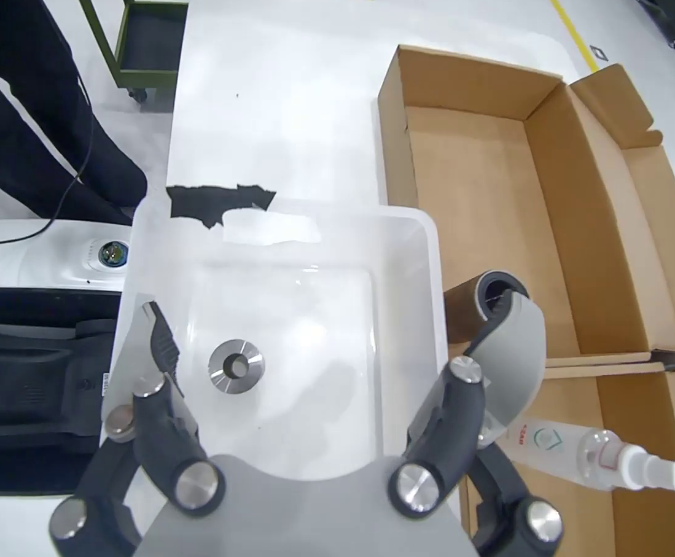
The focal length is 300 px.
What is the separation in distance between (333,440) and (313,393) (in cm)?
4.2

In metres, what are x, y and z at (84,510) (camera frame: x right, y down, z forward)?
(-0.060, 0.055, 0.061)

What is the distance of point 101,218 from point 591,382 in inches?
36.88

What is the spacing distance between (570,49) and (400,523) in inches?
108.00

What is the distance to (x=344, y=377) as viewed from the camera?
262 mm

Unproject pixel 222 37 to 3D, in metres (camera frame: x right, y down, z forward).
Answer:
(-0.146, -0.303, 0.357)

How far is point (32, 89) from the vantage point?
0.482m

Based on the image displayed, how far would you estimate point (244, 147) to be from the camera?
31.5 cm

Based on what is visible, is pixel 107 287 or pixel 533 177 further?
pixel 107 287

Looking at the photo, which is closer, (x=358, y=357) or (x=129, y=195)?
(x=358, y=357)

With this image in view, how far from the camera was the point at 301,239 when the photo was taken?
0.784 feet

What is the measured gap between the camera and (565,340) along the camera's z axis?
0.310 meters

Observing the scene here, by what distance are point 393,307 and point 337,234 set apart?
8.1cm

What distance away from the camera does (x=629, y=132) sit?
411mm

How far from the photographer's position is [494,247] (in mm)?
328

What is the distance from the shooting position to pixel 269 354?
0.843 ft

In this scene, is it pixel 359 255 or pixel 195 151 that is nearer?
pixel 359 255

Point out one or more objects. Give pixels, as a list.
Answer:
- clear bin (407, 262)
- metal ring (235, 367)
